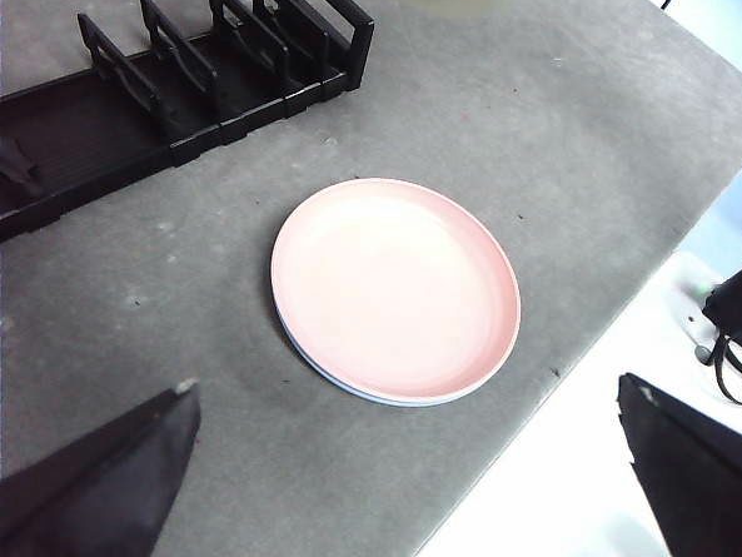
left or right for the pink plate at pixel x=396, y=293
Left.

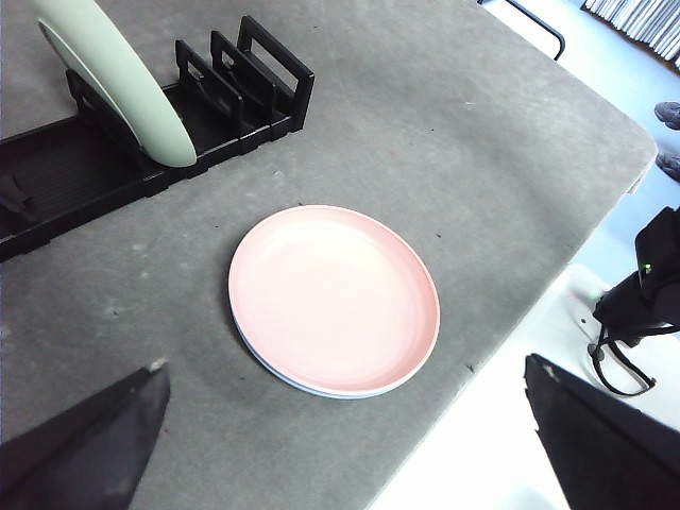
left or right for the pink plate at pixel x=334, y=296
Left.

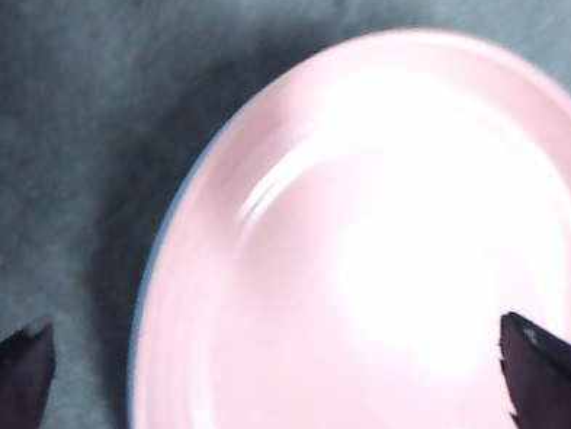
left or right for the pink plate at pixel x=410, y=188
Right.

